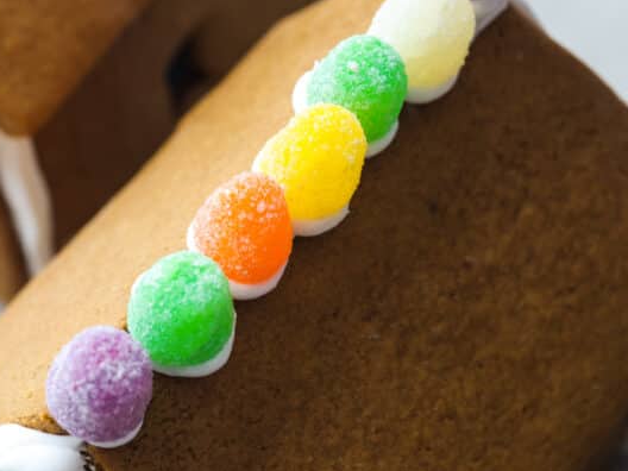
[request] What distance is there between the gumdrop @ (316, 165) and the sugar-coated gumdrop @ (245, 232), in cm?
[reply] From the gumdrop @ (316, 165) to the sugar-coated gumdrop @ (245, 232) it is 1.7 cm.
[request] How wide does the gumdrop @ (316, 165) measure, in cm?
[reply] The true width of the gumdrop @ (316, 165) is 1.6 cm.
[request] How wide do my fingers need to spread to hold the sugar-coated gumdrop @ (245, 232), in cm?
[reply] The width of the sugar-coated gumdrop @ (245, 232) is 1.6 cm.
